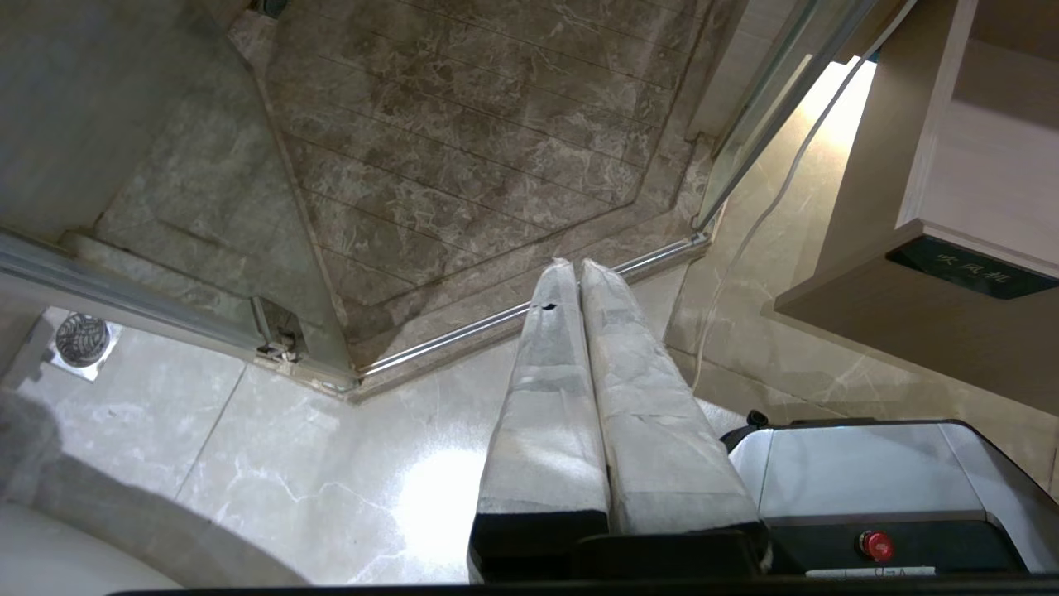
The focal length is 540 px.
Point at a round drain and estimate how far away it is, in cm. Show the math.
Pixel: (75, 346)
Edge pixels: (55, 334), (106, 347)
Size in the image = √((106 - 55)² + (347 - 334)²) = 53 px
Physical size ≈ 8.4 cm
Distance = focal length × physical size / size in the image = 540 × 8.4 / 53 = 85.6 cm
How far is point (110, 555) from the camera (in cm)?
72.9
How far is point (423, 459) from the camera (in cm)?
77.8
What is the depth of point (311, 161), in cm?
88.0
